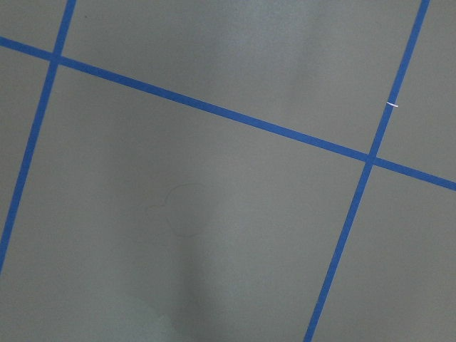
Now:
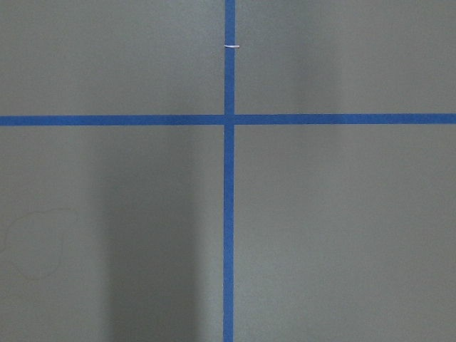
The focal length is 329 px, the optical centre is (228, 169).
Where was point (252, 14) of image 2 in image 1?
[415, 85]
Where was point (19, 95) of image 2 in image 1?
[214, 87]
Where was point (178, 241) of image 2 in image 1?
[302, 239]
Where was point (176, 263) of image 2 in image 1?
[295, 255]
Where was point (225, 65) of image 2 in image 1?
[382, 117]
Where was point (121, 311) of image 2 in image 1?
[241, 278]
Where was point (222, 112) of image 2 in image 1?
[367, 152]
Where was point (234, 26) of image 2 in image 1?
[399, 89]
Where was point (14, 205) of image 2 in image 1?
[182, 174]
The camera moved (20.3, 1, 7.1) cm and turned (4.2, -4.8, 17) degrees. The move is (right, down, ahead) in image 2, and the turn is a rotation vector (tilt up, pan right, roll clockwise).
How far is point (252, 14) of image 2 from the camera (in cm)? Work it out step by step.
In image 1: (415, 85)
Lens distortion: small
Without the rotation = (415, 85) rotated by (-4.2, 4.8, -17) degrees = (417, 50)
Disparity in x = 417 - 252 = 165 px
Pixels from centre = 417 - 228 = 189 px
Depth = (focal length · move right - pixels from centre · move ahead) / disparity = (329 · 20.3 - 189 · 7.1) / 165 = (6678.7 - 1341.9) / 165 = 5336.8 / 165 = 32.3 cm
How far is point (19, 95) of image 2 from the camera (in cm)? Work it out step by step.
In image 1: (214, 87)
Lens distortion: small
Without the rotation = (214, 87) rotated by (-4.2, 4.8, -17) degrees = (222, 116)
Disparity in x = 222 - 19 = 203 px
Pixels from centre = 222 - 228 = -6 px
Depth = (focal length · move right - pixels from centre · move ahead) / disparity = (329 · 20.3 - (-6) · 7.1) / 203 = (6678.7 - (-42.6)) / 203 = 6721.3 / 203 = 33.1 cm
